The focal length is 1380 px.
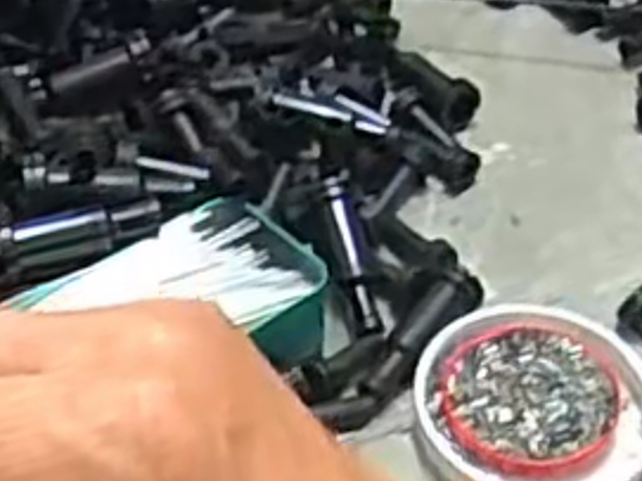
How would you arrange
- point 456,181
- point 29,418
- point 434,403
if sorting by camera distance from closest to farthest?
point 29,418 < point 434,403 < point 456,181

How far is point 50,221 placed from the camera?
1.715 ft

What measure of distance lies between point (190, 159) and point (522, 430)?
18.0 centimetres

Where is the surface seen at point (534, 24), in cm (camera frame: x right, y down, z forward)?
(11.5, -11.6, 73.7)

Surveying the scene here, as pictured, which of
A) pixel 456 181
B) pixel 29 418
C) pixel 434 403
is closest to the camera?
pixel 29 418

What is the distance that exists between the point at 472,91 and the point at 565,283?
0.381 ft

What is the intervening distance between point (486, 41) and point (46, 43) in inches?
9.41

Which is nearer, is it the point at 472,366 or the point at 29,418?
the point at 29,418

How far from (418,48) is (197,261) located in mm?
225

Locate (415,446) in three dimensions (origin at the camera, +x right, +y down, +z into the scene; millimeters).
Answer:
(35, 76, 516)

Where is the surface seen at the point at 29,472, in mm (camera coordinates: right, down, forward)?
(-40, 32, 193)

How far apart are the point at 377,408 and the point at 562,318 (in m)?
0.086

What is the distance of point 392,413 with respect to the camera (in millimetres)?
523

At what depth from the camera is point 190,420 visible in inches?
7.88

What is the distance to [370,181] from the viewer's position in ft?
2.032

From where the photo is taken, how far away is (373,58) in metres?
0.690

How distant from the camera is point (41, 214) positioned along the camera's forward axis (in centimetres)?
52.8

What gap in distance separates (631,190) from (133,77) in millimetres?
235

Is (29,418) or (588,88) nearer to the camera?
(29,418)

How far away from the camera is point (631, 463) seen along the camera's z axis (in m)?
0.512

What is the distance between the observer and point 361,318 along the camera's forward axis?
1.835ft

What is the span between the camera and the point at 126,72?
23.30 inches
